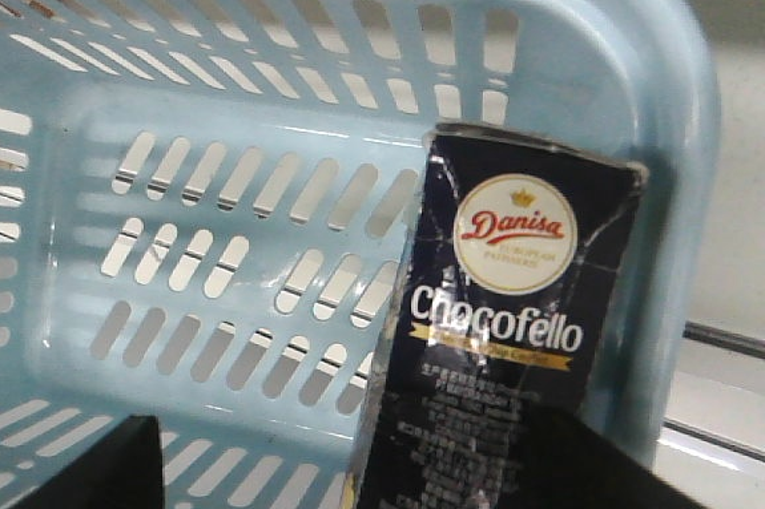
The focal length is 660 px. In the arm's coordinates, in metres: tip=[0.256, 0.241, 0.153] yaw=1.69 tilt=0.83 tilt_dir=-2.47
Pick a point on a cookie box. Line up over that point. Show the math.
Cookie box: pixel (499, 399)
Spot straight below the gripper: (372, 465)
Error right in the image ≈ 0.026 m
Error up in the image ≈ 0.012 m
Image right, in the arm's axes = (cos(yaw), sin(yaw)) = (cos(1.69), sin(1.69)) = (-0.119, 0.993)
Image up, in the arm's axes = (-sin(yaw), cos(yaw)) = (-0.993, -0.119)
Move = error right * image right + error up * image up = 0.026 * (-0.119, 0.993) + 0.012 * (-0.993, -0.119) = (-0.015, 0.024) m
New position = tip + move = (0.256, 0.241) + (-0.015, 0.024) = (0.241, 0.265) m
Length of the move = sqrt((-0.015)^2 + 0.024^2) = 0.028 m
Lined up before moving (within 0.02 m)? 0.028 >= 0.02, so no
